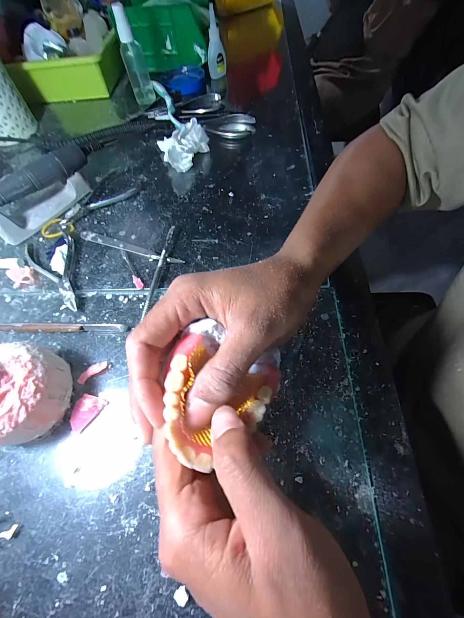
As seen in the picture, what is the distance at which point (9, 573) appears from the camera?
0.171m

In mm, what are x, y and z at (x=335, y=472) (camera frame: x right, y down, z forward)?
(74, 116, 183)

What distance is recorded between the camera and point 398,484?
17.9 cm

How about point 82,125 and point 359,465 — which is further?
point 82,125

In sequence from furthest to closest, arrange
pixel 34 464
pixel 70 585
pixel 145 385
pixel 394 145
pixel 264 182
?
pixel 264 182, pixel 394 145, pixel 34 464, pixel 70 585, pixel 145 385

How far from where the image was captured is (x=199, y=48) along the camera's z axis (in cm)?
46.9

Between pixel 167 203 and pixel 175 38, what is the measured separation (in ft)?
1.262

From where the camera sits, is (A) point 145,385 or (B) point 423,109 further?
(B) point 423,109

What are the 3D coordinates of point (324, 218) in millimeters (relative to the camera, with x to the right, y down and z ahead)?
(70, -69, 197)

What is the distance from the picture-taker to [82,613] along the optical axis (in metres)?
0.159

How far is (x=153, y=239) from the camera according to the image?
0.306 meters

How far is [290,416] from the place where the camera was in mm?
202

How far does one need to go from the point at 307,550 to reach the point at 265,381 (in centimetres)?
7.1

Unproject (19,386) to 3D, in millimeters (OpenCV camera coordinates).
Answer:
(-149, 54, 181)

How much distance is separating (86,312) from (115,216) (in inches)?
5.41

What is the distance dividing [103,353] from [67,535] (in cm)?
13.0

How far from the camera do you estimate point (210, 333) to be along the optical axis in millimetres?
149

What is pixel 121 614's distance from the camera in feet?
0.517

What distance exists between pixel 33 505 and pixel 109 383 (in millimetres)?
95

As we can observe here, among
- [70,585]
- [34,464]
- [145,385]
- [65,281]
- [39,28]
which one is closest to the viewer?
[145,385]

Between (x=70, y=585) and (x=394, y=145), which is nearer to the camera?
(x=70, y=585)

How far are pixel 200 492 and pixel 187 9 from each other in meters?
0.680

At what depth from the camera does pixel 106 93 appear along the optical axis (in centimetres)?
47.4
